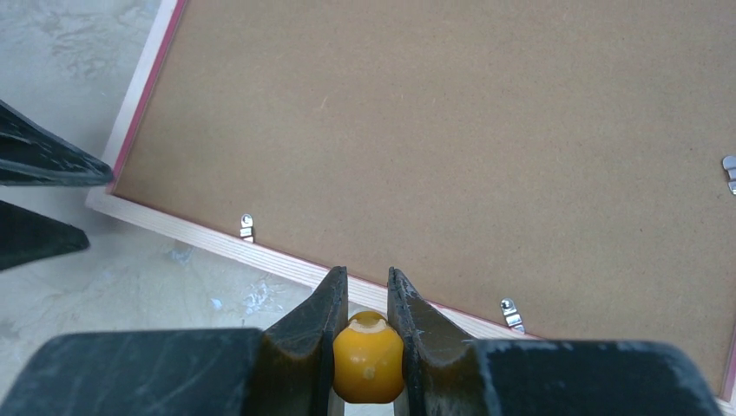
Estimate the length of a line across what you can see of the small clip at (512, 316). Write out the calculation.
Real span ≈ 2.0 cm
Endpoints: (504, 298), (518, 331)
Span in pixels = √((518 − 504)² + (331 − 298)²) = 36 px
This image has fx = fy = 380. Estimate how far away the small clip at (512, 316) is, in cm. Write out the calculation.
Distance = focal length × real span / span in pixels = 380 × 2.0 / 36 = 21.1 cm
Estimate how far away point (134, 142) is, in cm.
28.5
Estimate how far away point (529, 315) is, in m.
0.219
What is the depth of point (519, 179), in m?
0.229
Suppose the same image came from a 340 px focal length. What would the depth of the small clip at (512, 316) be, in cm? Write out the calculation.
Distance = focal length × real span / span in pixels = 340 × 2.0 / 36 = 18.9 cm
